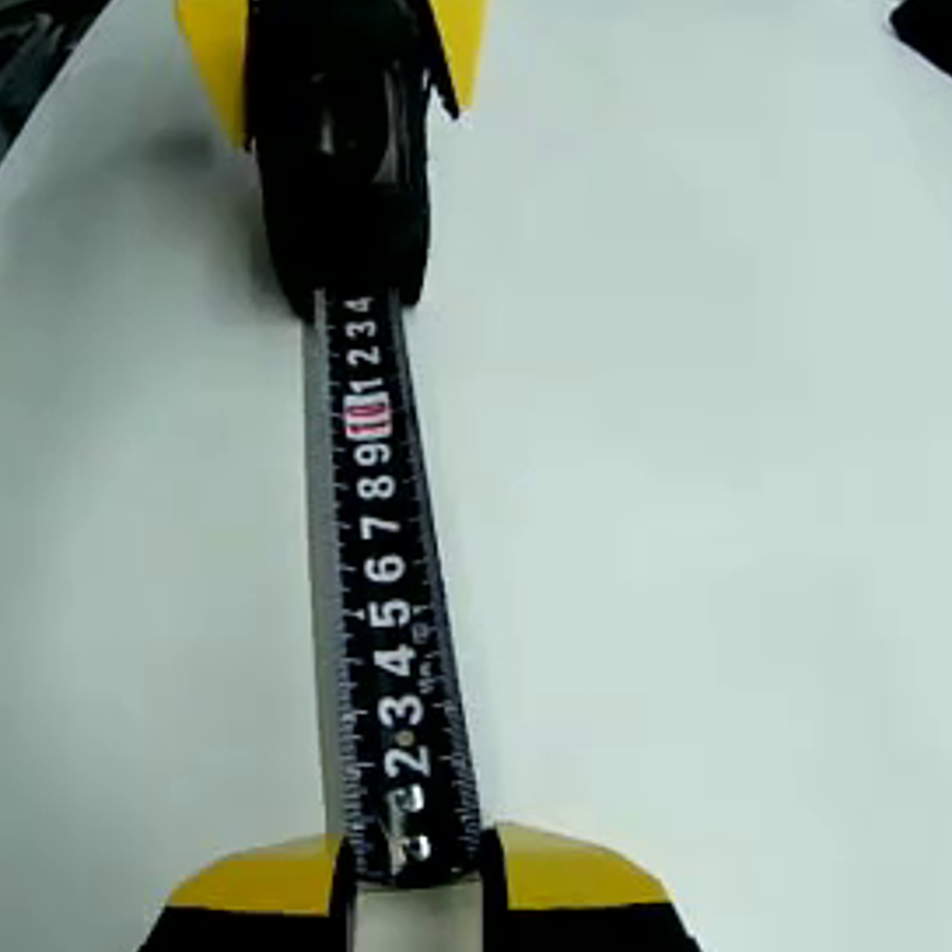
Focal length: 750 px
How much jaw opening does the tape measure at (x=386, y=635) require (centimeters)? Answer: I'd say 2.3 cm.
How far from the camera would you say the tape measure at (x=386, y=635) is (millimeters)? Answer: That's 143 mm.
